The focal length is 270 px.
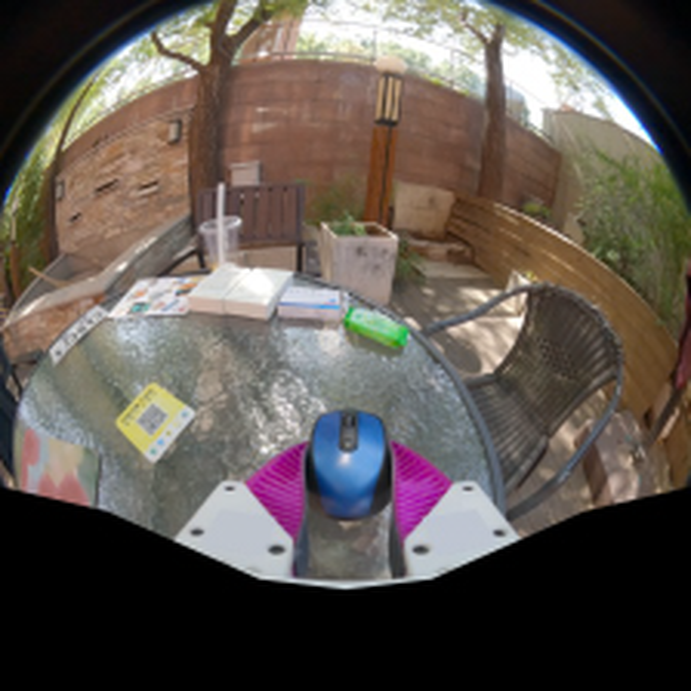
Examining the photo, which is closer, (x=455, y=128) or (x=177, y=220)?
(x=177, y=220)

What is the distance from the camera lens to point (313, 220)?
3.036 meters

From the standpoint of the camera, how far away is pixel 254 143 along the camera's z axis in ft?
7.484

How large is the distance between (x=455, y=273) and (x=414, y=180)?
4.603 feet

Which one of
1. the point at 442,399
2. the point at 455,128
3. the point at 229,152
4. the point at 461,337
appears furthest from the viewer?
the point at 455,128

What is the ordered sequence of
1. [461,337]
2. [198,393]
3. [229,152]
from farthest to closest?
1. [229,152]
2. [461,337]
3. [198,393]

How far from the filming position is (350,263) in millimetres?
1596

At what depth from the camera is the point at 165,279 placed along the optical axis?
48.5cm

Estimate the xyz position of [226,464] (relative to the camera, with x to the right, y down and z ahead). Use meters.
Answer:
(-0.110, 0.110, 0.214)

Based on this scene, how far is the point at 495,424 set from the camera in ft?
2.297

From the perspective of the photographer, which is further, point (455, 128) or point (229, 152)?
point (455, 128)

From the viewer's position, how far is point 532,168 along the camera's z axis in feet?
9.338

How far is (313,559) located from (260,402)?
17.2 cm

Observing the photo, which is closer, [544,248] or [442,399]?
[442,399]

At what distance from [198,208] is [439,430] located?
118.4 cm

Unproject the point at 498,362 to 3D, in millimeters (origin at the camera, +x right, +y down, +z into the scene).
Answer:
(977, 114, 1537)

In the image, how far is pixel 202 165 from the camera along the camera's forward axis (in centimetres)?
201.4

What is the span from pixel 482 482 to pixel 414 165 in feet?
11.721

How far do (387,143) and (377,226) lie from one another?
71.0cm

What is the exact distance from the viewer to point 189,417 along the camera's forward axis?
0.246 meters

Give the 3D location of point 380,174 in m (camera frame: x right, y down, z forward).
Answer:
(0.267, -1.296, 1.749)

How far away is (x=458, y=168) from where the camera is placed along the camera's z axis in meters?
2.850

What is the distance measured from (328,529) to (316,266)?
0.702 m
